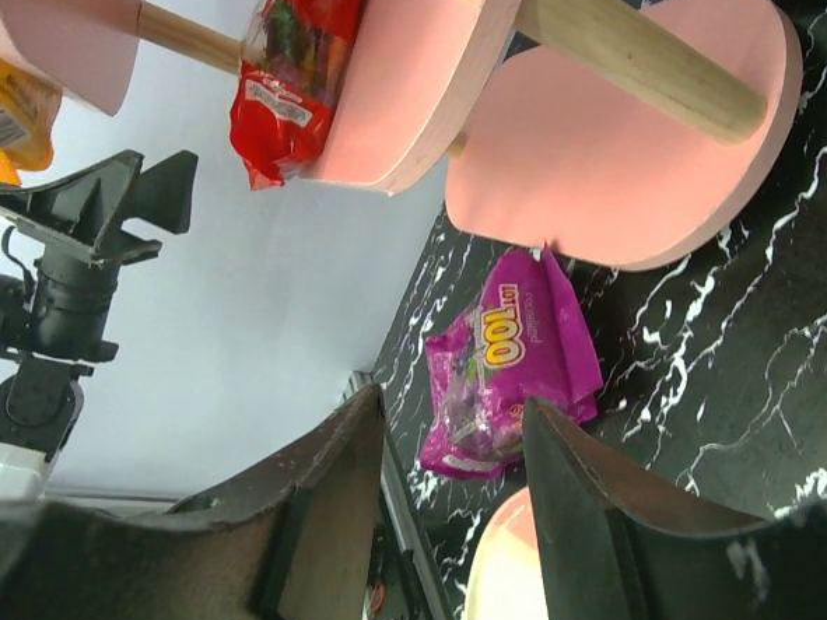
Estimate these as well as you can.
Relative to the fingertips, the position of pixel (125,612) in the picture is lower.
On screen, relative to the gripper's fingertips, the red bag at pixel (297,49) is higher.
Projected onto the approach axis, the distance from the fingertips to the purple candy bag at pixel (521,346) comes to 15.0 centimetres.
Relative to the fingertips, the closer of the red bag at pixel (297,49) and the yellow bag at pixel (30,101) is the yellow bag.
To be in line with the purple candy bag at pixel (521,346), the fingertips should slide 4.8 centimetres right.
